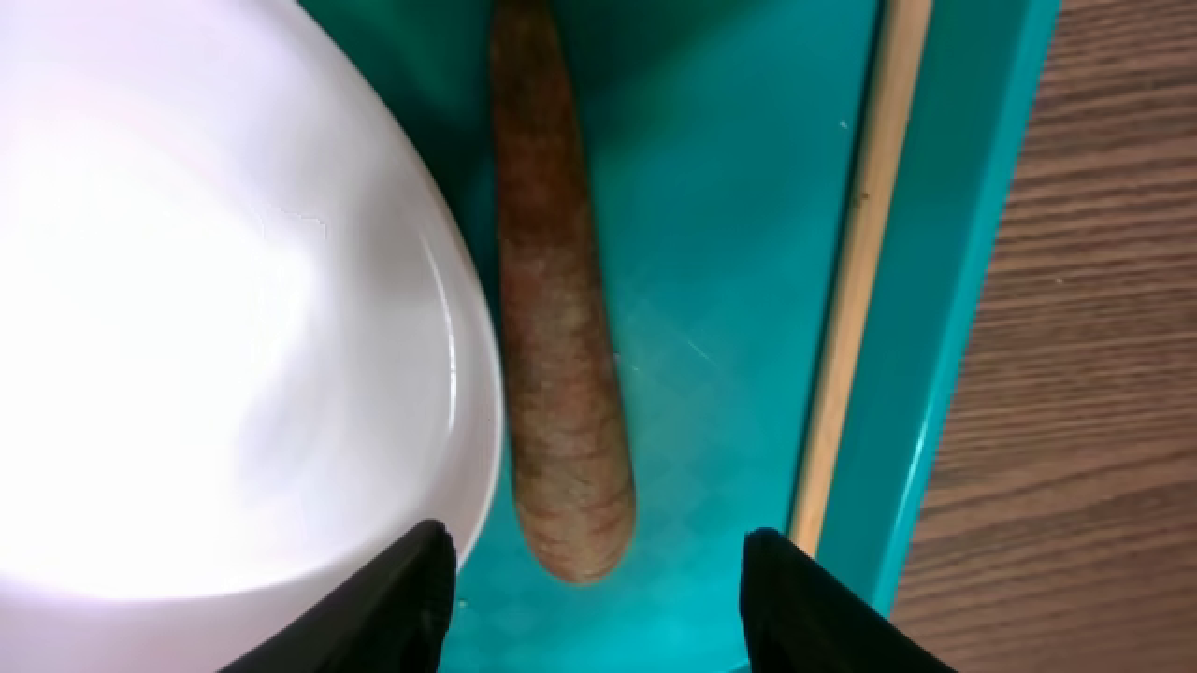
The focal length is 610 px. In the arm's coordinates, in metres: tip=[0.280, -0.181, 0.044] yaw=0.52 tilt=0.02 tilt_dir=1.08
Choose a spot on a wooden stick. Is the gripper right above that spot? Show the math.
Wooden stick: at (846, 346)
Spot straight below the gripper: (593, 456)
Gap right in the picture ≈ 0.056 m
Gap up in the picture ≈ 0.013 m
Picture right, in the arm's axes = (cos(yaw), sin(yaw)) = (cos(0.52), sin(0.52)) = (0.868, 0.497)
Picture up, in the arm's axes = (-sin(yaw), cos(yaw)) = (-0.497, 0.868)
Move = gap right × picture right + gap up × picture up = 0.056 × (0.868, 0.497) + 0.013 × (-0.497, 0.868) = (0.042, 0.039) m
New position = tip + move = (0.280, -0.181) + (0.042, 0.039) = (0.322, -0.142) m
Length of the move = √(0.042² + 0.039²) = 0.057 m
Lined up (within 0.02 m)? 0.057 ≥ 0.02, so no
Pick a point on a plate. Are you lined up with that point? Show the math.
Plate: at (251, 400)
Spot straight below the gripper: (593, 456)
Gap right in the picture ≈ -0.077 m
Gap up in the picture ≈ -0.001 m
Picture right, in the arm's axes = (cos(yaw), sin(yaw)) = (cos(0.52), sin(0.52)) = (0.868, 0.497)
Picture up, in the arm's axes = (-sin(yaw), cos(yaw)) = (-0.497, 0.868)
Move = gap right × picture right + gap up × picture up = -0.077 × (0.868, 0.497) + (-0.001) × (-0.497, 0.868) = (-0.066, -0.039) m
New position = tip + move = (0.280, -0.181) + (-0.066, -0.039) = (0.214, -0.220) m
Length of the move = √((-0.066)² + (-0.039)²) = 0.077 m
Lined up (within 0.02 m)? 0.077 ≥ 0.02, so no
